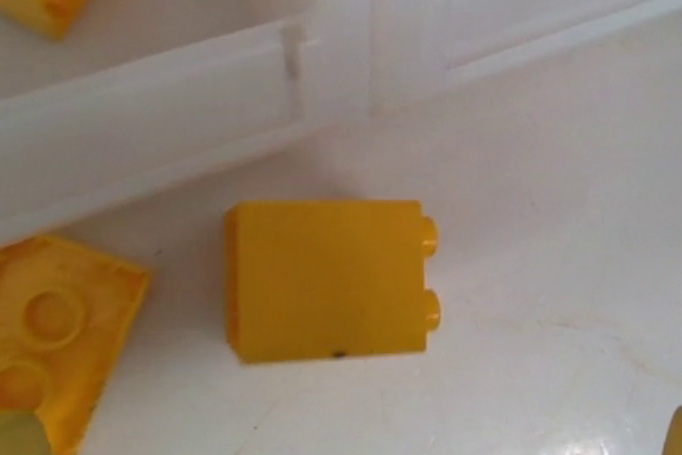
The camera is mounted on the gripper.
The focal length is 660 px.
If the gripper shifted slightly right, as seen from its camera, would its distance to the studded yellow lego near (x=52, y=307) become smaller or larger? Larger.
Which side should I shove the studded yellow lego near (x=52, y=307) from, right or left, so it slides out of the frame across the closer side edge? Right.
